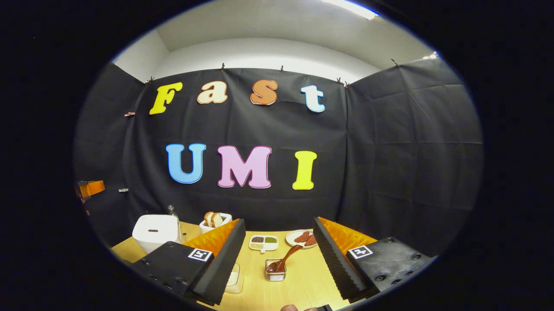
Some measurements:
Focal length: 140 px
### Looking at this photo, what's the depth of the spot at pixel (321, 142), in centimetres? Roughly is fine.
101cm

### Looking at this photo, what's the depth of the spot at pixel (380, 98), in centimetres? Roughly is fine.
74cm

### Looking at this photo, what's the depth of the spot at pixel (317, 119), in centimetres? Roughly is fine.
103cm

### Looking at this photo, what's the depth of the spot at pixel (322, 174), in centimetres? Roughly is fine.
98cm

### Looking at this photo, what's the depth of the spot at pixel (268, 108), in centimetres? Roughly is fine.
97cm

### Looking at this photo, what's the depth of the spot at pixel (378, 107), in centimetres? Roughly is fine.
77cm

